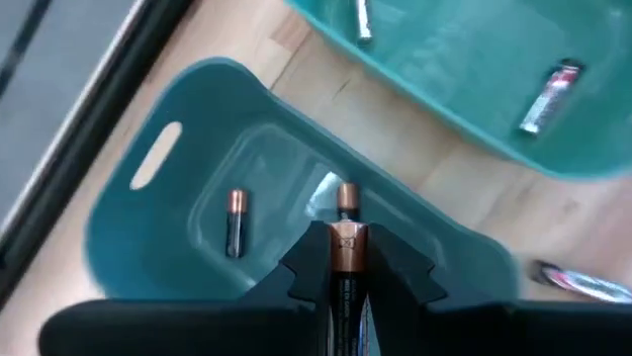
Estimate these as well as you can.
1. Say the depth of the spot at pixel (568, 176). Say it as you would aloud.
Thirteen centimetres
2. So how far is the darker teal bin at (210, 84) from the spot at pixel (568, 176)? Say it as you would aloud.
Eighteen centimetres
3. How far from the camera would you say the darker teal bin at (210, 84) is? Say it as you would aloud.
Eighteen centimetres
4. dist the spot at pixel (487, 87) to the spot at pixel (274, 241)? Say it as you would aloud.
Eighteen centimetres
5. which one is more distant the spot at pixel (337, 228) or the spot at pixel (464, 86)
The spot at pixel (464, 86)
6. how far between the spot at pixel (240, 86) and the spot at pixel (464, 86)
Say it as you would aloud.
Fourteen centimetres
